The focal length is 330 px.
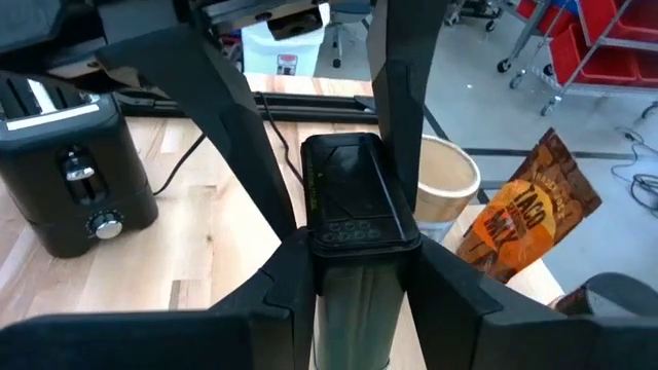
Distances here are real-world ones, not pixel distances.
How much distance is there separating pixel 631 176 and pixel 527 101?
908 mm

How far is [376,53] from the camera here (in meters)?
0.104

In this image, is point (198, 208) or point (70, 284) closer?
point (70, 284)

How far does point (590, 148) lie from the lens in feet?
7.778

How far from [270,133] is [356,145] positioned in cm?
51.5

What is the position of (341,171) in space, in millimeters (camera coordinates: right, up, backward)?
(4, 5, -107)

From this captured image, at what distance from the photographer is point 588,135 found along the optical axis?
8.254 ft

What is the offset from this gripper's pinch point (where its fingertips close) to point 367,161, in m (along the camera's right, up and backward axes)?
(0.002, 0.027, -0.001)

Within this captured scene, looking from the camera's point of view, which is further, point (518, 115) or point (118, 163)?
point (518, 115)

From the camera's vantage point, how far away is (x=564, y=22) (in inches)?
97.70

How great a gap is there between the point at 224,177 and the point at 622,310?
0.476m

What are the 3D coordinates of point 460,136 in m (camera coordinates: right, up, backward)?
(0.851, 0.334, -2.182)

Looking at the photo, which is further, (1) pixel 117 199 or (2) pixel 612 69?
(2) pixel 612 69

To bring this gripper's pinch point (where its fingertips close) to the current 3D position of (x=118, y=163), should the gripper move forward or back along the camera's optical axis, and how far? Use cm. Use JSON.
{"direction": "forward", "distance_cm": 25.6}

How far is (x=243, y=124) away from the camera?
0.337 feet

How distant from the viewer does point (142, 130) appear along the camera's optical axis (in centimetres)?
55.8

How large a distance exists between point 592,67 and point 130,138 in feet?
10.530

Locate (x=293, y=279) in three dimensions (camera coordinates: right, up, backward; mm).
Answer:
(-8, -20, -71)

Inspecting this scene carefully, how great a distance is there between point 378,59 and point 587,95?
3852 millimetres

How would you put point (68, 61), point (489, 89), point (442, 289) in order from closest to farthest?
1. point (442, 289)
2. point (68, 61)
3. point (489, 89)

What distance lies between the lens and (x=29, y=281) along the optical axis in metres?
0.358

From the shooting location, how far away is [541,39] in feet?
9.550

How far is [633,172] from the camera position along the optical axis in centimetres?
224.6

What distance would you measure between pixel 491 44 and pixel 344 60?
191.1 cm

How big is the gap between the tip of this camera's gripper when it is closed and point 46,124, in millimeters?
351

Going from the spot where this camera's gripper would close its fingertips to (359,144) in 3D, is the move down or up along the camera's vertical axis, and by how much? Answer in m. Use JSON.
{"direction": "up", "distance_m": 0.033}

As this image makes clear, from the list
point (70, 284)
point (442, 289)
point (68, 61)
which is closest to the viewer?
point (442, 289)
